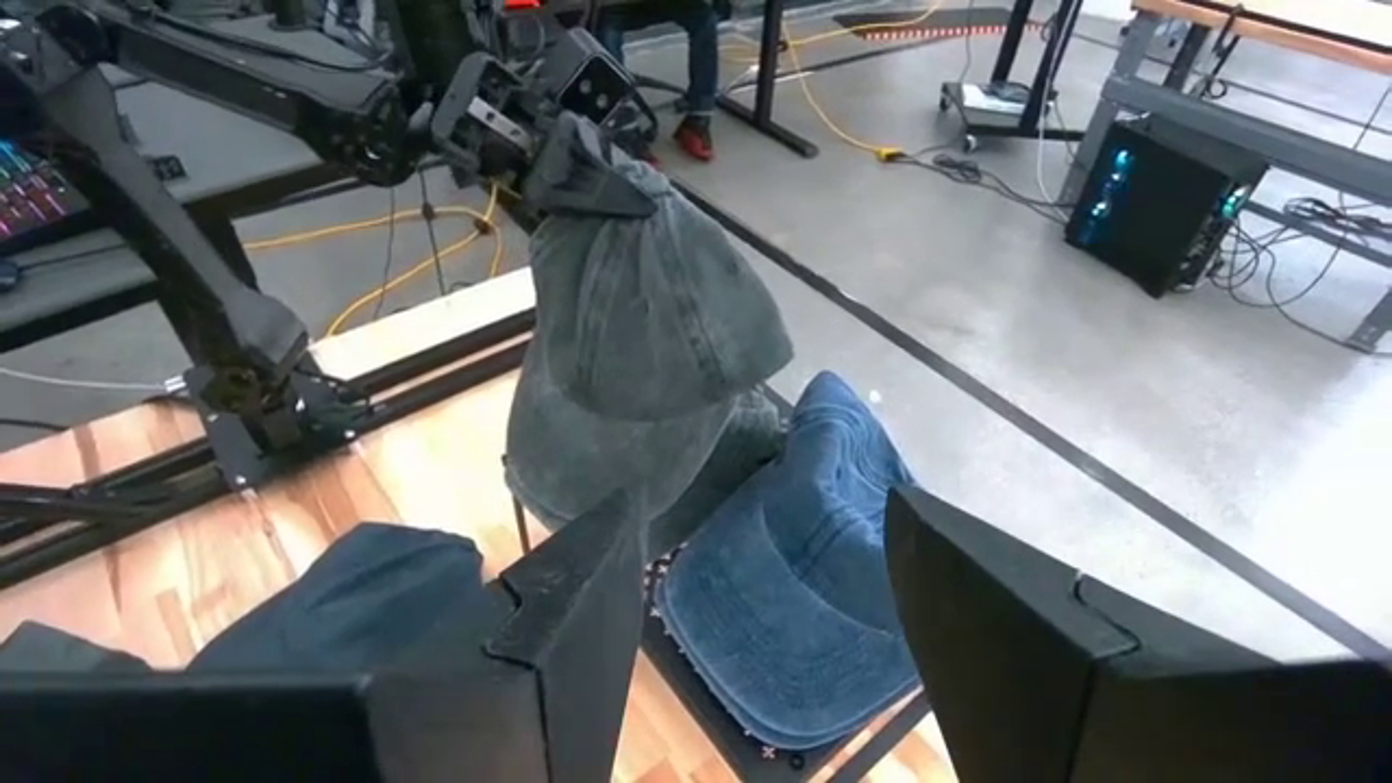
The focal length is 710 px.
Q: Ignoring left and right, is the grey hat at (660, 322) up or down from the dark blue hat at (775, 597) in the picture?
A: up
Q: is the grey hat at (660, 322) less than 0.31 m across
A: yes
